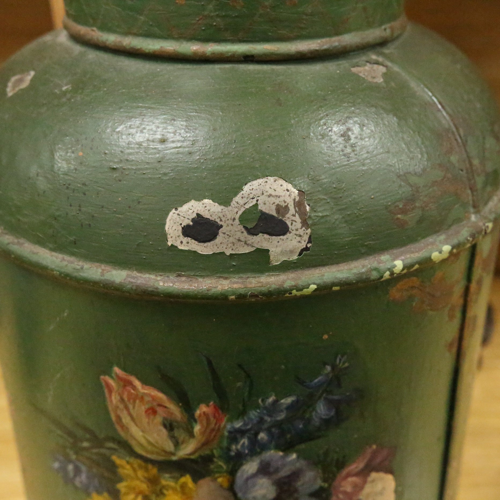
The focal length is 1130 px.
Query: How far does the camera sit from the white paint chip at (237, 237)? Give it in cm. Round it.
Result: The depth is 52 centimetres.
